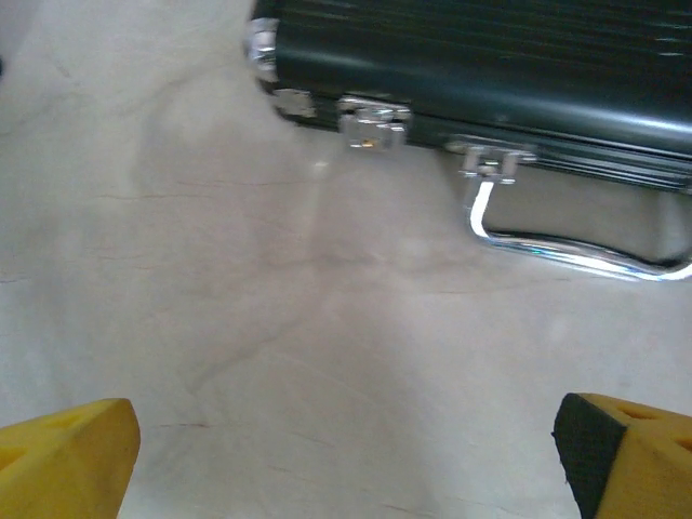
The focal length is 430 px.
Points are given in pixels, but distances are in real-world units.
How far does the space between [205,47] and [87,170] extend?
0.295 feet

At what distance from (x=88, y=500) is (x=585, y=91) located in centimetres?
17.3

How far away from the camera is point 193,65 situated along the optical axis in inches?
8.76

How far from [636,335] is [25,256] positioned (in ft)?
0.977

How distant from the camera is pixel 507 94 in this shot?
0.143 metres

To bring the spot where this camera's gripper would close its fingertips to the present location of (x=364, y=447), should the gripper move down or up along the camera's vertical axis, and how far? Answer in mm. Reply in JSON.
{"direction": "down", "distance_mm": 49}

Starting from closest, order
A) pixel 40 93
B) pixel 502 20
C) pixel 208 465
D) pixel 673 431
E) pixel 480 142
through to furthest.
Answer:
pixel 673 431
pixel 502 20
pixel 480 142
pixel 208 465
pixel 40 93

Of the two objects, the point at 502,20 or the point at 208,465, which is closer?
the point at 502,20

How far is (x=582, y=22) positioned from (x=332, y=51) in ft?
0.274

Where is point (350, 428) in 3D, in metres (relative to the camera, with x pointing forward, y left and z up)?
(0.193, -0.005, -0.076)

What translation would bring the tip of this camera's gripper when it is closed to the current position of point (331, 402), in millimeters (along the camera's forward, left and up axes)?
(102, 6, -30)

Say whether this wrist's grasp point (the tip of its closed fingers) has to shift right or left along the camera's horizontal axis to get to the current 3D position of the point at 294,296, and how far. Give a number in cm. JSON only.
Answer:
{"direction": "left", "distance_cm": 2.3}

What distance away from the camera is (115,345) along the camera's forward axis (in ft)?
0.679

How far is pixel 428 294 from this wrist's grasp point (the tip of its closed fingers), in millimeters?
113

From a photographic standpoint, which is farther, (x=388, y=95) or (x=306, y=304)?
(x=306, y=304)

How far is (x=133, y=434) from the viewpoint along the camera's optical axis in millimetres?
93

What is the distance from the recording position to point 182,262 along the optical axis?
209 mm

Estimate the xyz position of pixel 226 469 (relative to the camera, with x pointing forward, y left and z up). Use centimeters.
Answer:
(19.5, 5.3, -9.7)

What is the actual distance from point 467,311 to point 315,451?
9.4 centimetres

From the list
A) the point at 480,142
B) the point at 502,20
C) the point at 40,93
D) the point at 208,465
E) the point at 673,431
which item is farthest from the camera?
the point at 40,93

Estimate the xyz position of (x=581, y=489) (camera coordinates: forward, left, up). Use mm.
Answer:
(86, -49, -47)

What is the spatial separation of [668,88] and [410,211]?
0.104 metres

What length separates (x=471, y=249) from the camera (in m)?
0.198

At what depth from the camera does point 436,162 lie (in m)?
0.205

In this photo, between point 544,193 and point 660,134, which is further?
point 544,193

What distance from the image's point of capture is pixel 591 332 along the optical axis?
0.189 metres

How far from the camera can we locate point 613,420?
0.075m
